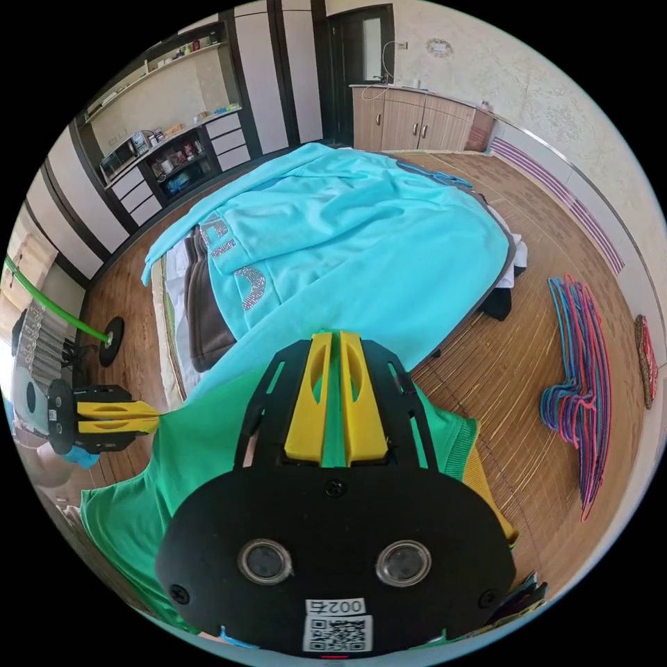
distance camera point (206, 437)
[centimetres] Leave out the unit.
15.7
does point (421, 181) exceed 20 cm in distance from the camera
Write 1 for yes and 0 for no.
1
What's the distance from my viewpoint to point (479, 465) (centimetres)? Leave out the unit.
16.1
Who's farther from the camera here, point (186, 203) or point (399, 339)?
point (186, 203)
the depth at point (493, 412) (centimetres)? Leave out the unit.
20.1
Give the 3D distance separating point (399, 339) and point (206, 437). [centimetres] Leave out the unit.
23.1
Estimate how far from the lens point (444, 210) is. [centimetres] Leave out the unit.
20.5
